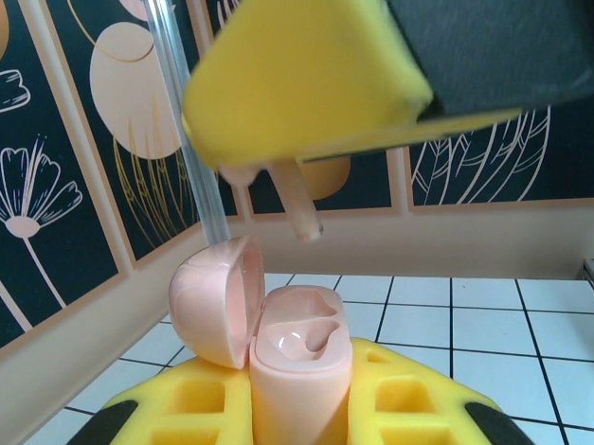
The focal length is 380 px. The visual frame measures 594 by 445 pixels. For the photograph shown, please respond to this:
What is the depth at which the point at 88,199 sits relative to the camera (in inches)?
23.72

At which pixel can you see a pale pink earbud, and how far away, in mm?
[299, 204], 91 mm

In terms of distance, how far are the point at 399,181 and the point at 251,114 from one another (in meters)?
0.68

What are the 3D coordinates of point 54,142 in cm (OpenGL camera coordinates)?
(-36.2, 12.0, -55.3)

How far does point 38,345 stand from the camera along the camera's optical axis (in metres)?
0.52

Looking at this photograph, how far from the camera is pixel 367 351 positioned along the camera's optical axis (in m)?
0.08

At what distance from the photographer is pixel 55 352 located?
1.777 feet

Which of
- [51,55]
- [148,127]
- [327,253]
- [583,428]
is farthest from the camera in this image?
[327,253]

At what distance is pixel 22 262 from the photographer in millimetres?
505

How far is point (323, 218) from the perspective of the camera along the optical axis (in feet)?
2.61

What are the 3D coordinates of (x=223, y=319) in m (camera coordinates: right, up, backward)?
(-0.013, -0.017, -0.067)

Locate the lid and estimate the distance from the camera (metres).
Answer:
(213, 301), 0.068 metres

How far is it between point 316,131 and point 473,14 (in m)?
0.03

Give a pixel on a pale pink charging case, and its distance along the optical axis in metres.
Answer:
[302,354], 0.073 metres

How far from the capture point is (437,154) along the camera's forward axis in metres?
0.67

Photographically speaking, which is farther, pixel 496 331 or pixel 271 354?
pixel 496 331

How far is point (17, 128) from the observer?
1.664 ft

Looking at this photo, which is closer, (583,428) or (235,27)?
(235,27)

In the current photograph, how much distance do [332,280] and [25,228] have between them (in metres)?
0.50

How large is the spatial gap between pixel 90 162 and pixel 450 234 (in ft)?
2.12
